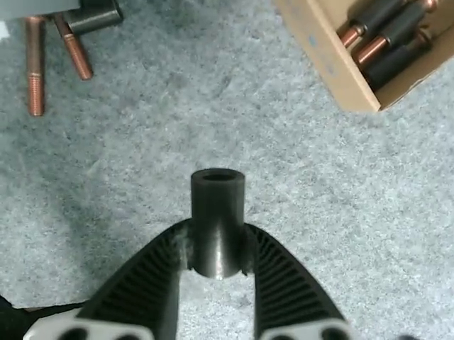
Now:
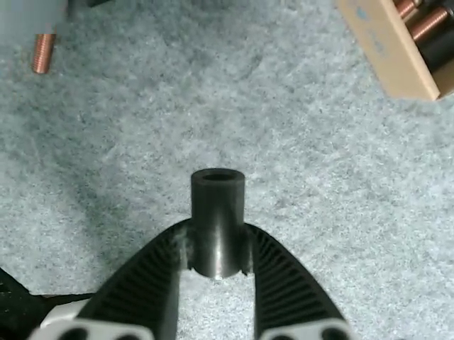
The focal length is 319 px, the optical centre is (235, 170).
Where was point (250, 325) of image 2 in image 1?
[229, 330]
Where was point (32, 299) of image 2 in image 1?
[15, 313]
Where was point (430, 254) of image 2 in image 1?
[391, 253]
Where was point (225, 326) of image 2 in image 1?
[205, 333]
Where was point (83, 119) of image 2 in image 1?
[68, 136]
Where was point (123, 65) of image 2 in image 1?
[106, 87]
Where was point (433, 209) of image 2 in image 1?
[390, 211]
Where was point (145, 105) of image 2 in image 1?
[127, 122]
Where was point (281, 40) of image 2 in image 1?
[247, 64]
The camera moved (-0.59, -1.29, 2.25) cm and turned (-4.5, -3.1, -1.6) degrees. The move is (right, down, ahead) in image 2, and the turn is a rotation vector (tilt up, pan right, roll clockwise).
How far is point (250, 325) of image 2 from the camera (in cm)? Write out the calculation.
Same point in image 1: (229, 330)
Lens distortion: small
Without the rotation = (229, 330) rotated by (4.5, 3.1, 1.6) degrees = (242, 300)
Parallax in y = 300 - 325 = -25 px
Pixels from centre = 300 - 170 = 130 px
Depth = (focal length * move down - pixels from centre * move ahead) / parallax = (319 * (-1.29) - 130 * 2.25) / (-25) = (-411.51 - 292.5) / (-25) = -704.01 / (-25) = 28.2 cm
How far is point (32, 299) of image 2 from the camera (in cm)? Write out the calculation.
Same point in image 1: (15, 313)
Lens distortion: small
Without the rotation = (15, 313) rotated by (4.5, 3.1, 1.6) degrees = (42, 274)
Parallax in y = 274 - 299 = -25 px
Pixels from centre = 274 - 170 = 104 px
Depth = (focal length * move down - pixels from centre * move ahead) / parallax = (319 * (-1.29) - 104 * 2.25) / (-25) = (-411.51 - 234) / (-25) = -645.51 / (-25) = 25.8 cm
